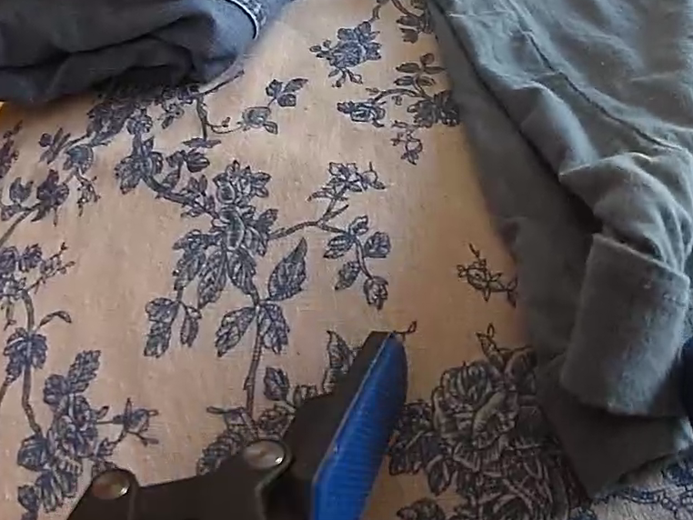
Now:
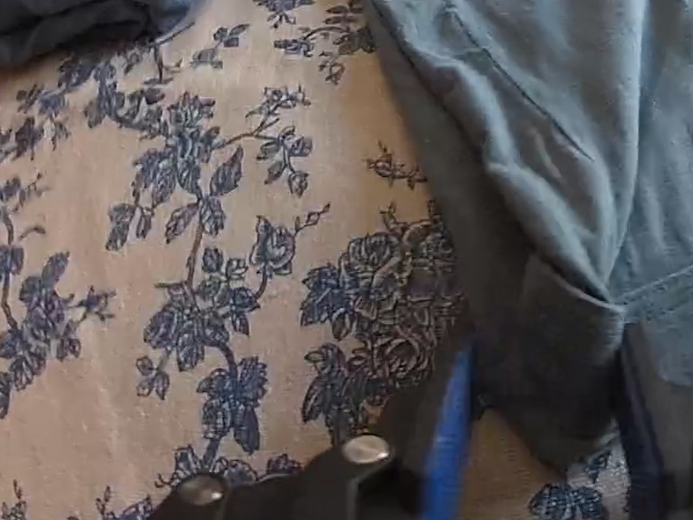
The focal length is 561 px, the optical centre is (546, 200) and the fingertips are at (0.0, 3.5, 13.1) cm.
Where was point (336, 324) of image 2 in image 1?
[431, 475]
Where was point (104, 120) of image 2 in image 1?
[138, 185]
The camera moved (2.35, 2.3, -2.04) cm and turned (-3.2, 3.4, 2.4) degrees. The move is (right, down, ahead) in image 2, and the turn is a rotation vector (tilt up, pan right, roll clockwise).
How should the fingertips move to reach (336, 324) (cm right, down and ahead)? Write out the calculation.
Same point in image 1: (431, 475)
Lens distortion: too large to triangulate
Depth ≈ 13.0 cm
Right of the camera ≈ -5.2 cm
Down from the camera ≈ 3.1 cm
Offset = (right, down, depth) - fingertips = (-5.2, 3.1, 13.0) - (0.0, 3.5, 13.1) = (-5.2, -0.4, -0.1) cm
Would closing now pinch that exact spot? no
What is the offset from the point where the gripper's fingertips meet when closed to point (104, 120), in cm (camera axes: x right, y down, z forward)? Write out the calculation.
Same point in image 1: (138, 185)
Lens distortion: too large to triangulate
Depth ≈ 16.3 cm
Right of the camera ≈ -16.9 cm
Down from the camera ≈ -3.0 cm
Offset = (right, down, depth) - fingertips = (-16.9, -3.0, 16.3) - (0.0, 3.5, 13.1) = (-16.9, -6.5, 3.2) cm
Would closing now pinch that exact spot? no
